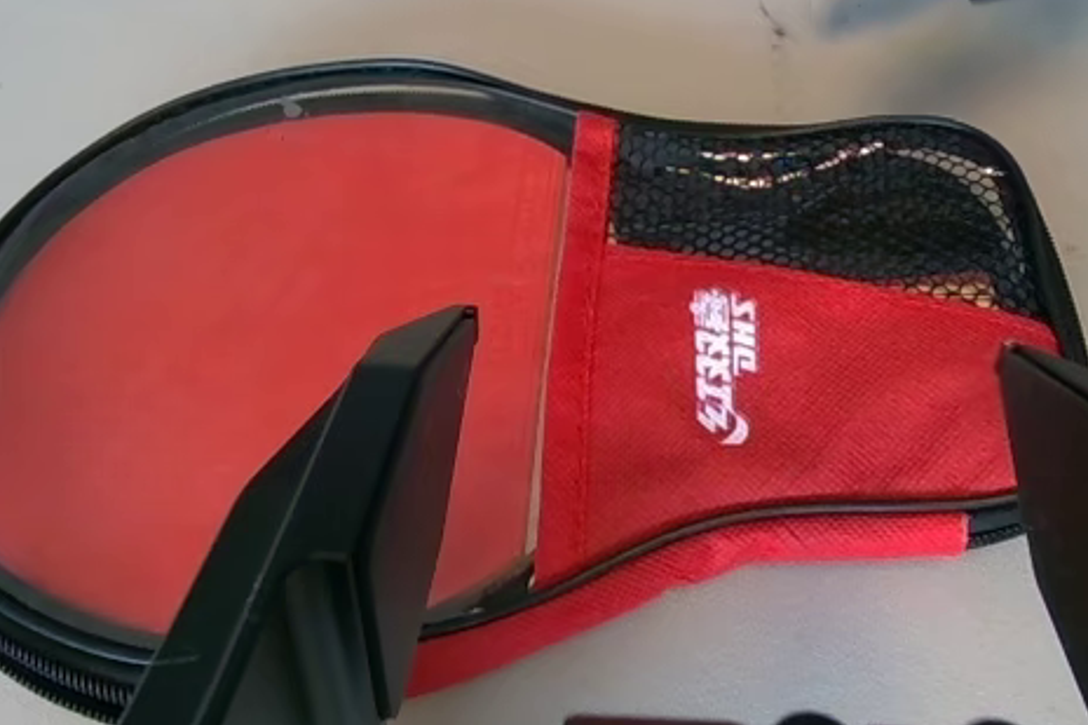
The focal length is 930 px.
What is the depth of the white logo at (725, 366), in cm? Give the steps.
Real size ~ 1.4 cm
Opposite edges: (696, 368), (756, 365)
Apparent size = sqrt((756 - 696)**2 + (368 - 365)**2) = 60 px
Depth = focal length * real size / apparent size = 930 * 1.4 / 60 = 21.7 cm
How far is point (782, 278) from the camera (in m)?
0.23
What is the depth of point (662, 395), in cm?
21.3
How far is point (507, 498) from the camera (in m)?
0.20
